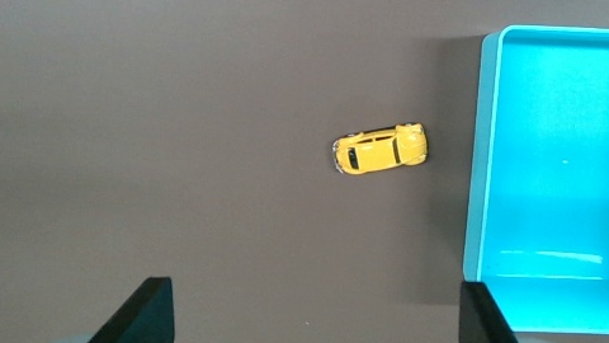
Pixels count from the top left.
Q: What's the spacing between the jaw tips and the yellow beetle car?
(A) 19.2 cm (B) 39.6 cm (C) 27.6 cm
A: B
